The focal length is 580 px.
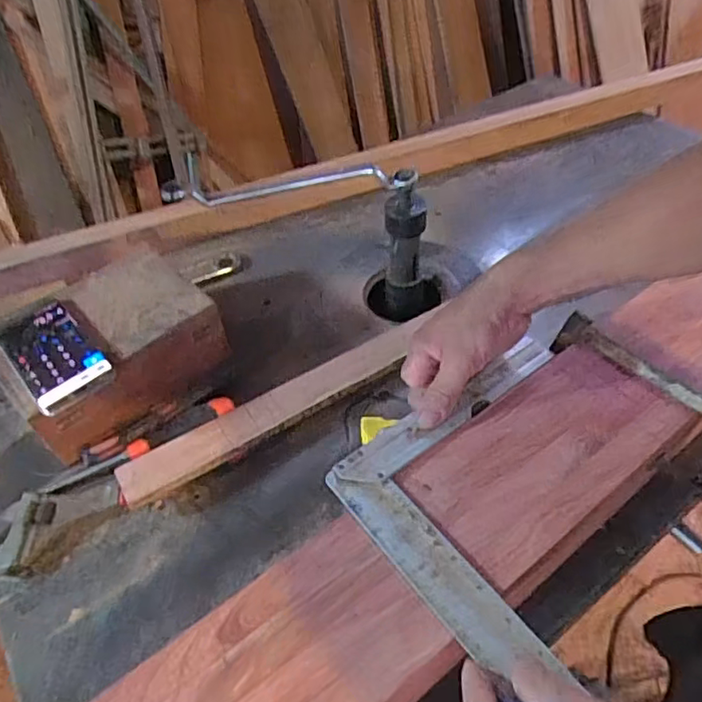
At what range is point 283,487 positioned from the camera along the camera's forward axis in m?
0.570

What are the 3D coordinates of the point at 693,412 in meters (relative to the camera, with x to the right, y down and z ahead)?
(0.278, 0.050, 0.470)

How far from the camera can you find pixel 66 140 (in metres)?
1.372

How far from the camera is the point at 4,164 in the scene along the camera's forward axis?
4.575ft

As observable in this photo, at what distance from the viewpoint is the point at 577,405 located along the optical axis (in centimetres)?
49.1

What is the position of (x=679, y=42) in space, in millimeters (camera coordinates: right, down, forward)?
(1210, -1137, 2111)

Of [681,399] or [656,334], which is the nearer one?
[681,399]

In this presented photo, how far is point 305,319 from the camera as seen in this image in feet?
2.355

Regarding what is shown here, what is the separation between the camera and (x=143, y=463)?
1.783ft

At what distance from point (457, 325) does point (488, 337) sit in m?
0.026

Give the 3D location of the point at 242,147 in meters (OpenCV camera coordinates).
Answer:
(-0.333, -0.627, 1.756)

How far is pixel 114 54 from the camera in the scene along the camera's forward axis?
1.288 meters

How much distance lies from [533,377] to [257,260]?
41.8 centimetres

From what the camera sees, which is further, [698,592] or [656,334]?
[698,592]

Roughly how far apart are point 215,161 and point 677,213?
1.365 meters

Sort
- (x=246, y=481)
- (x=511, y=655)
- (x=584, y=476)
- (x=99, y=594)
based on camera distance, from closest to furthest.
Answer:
(x=511, y=655) < (x=584, y=476) < (x=99, y=594) < (x=246, y=481)

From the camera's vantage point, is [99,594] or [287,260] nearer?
[99,594]

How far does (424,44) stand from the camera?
5.673ft

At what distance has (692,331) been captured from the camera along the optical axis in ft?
1.757

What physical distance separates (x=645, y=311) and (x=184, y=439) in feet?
1.520

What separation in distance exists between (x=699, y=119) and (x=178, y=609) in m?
1.221

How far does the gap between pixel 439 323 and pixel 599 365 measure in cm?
15.7

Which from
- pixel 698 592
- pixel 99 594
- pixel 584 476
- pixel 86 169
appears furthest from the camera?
pixel 86 169
